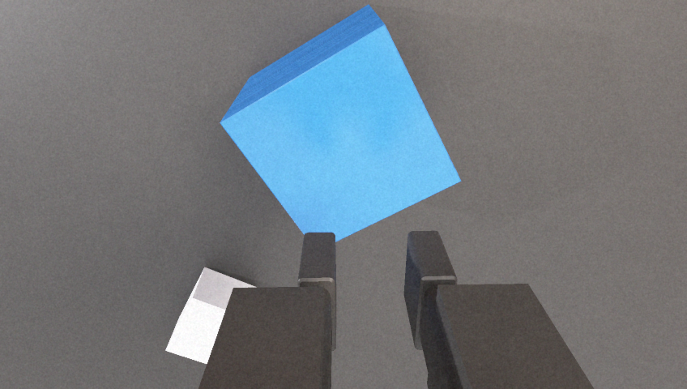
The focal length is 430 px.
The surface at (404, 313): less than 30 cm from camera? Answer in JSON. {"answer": true}
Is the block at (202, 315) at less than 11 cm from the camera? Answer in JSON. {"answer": false}
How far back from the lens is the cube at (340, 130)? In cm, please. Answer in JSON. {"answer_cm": 13.6}
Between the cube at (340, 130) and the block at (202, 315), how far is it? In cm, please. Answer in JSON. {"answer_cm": 13.4}
